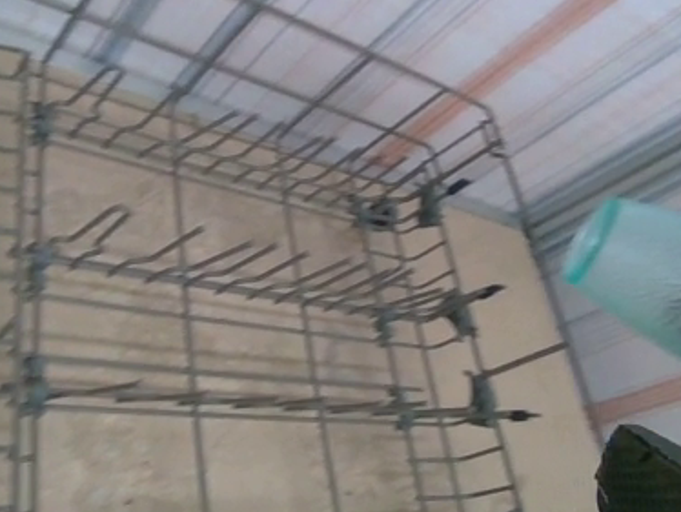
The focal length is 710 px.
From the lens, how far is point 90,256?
1.561ft

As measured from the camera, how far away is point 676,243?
38.1 cm

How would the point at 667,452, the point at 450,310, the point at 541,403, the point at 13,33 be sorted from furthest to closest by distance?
the point at 541,403, the point at 450,310, the point at 13,33, the point at 667,452

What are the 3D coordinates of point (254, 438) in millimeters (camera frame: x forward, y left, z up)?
(524, 64, -133)

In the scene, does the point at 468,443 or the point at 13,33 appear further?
the point at 468,443

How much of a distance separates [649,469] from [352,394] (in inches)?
21.13

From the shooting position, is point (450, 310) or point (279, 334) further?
point (450, 310)

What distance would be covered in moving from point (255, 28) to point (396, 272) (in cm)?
27.3

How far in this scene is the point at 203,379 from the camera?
515 millimetres

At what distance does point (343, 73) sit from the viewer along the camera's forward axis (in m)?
0.689

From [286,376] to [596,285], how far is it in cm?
26.2

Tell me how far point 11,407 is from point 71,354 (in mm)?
55

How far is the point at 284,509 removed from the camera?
1.692 feet

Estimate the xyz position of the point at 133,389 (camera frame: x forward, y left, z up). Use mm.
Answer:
(472, 140, -90)

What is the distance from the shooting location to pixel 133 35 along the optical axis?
22.84 inches

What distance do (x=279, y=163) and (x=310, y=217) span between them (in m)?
0.060

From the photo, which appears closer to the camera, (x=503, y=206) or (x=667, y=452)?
(x=667, y=452)

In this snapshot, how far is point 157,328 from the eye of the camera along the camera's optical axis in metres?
0.505

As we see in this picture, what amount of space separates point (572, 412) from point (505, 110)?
1.135 ft

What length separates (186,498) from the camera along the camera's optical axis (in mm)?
466

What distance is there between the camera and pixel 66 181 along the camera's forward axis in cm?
50.5

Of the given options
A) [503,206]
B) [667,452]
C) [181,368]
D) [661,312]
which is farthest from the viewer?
[503,206]

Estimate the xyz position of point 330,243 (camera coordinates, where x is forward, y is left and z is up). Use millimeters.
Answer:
(683, 11, 13)
